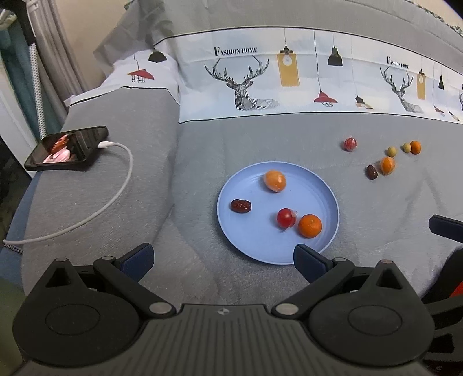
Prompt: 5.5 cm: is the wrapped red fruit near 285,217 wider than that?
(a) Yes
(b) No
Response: (b) No

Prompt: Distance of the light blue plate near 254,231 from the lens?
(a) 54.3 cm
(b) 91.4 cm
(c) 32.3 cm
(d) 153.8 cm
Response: (c) 32.3 cm

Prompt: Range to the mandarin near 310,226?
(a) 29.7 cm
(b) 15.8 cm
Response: (a) 29.7 cm

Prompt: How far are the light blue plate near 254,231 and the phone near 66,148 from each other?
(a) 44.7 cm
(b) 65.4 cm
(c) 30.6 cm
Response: (c) 30.6 cm

